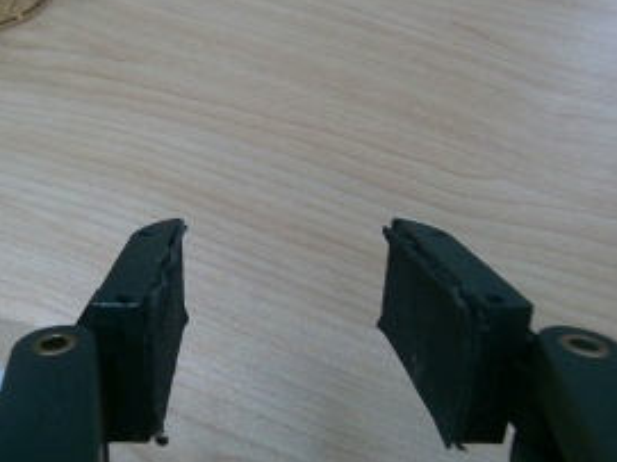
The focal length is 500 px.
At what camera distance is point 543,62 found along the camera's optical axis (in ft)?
0.79

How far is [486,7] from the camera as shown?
0.862ft

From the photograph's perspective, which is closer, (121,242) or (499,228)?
(121,242)

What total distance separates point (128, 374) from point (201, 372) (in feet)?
0.24

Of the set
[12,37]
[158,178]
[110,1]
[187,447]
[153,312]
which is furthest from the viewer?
[110,1]

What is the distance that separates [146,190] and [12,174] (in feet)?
0.17

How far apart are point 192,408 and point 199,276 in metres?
0.04

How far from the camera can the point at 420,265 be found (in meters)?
0.09

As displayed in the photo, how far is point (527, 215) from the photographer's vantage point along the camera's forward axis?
0.19m

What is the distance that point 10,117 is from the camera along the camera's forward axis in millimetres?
189

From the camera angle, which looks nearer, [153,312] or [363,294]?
[153,312]

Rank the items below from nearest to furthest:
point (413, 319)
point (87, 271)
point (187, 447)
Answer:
point (413, 319) → point (187, 447) → point (87, 271)

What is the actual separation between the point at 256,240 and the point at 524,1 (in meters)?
0.20

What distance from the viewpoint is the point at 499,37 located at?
24.8 cm

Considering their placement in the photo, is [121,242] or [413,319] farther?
[121,242]

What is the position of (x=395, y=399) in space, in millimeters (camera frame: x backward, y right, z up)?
(-142, 24, -47)

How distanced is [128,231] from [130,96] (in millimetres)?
70

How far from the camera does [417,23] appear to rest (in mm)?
250

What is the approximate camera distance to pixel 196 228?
168mm

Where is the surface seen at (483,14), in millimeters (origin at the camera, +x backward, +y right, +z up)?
(-259, 87, 108)

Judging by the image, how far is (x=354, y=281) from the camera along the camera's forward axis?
0.16 metres

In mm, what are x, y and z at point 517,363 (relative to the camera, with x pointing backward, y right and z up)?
(-75, 29, -19)

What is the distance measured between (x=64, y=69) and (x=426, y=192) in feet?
0.54
